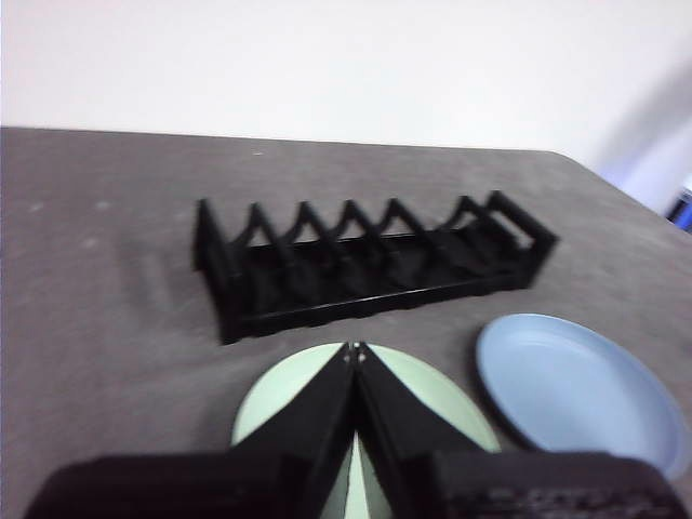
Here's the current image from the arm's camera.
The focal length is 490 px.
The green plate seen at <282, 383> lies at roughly 38.9 centimetres from the camera.
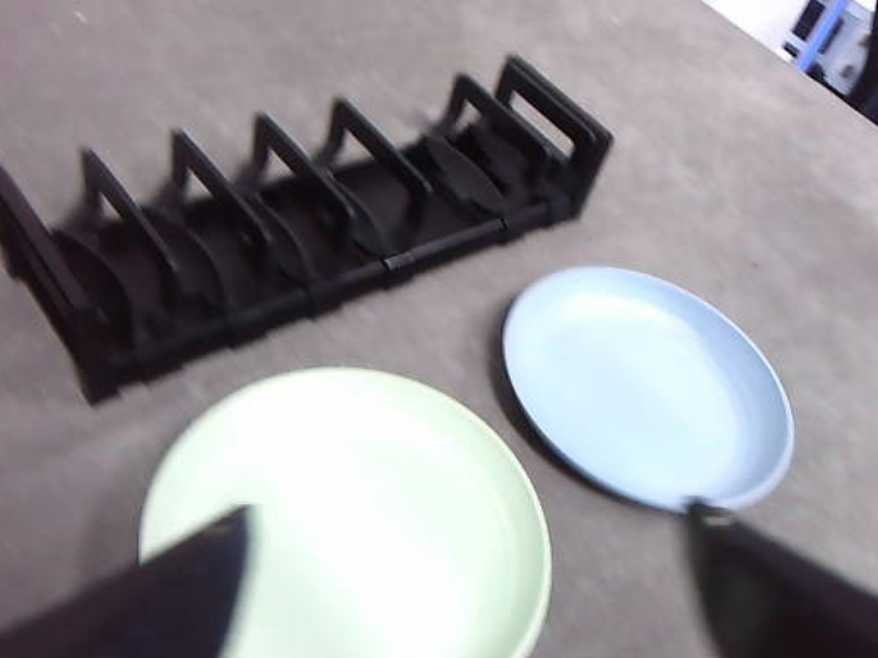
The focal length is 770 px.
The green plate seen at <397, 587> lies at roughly 39.4 centimetres from the camera.
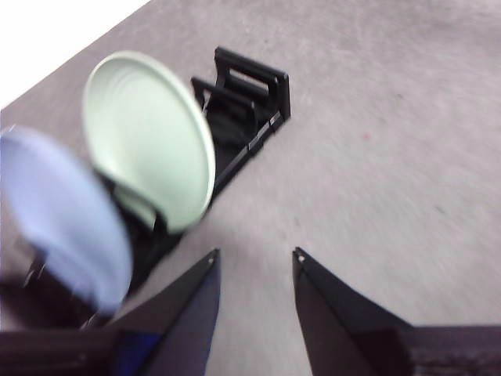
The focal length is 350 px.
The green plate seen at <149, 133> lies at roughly 40.3 centimetres from the camera.
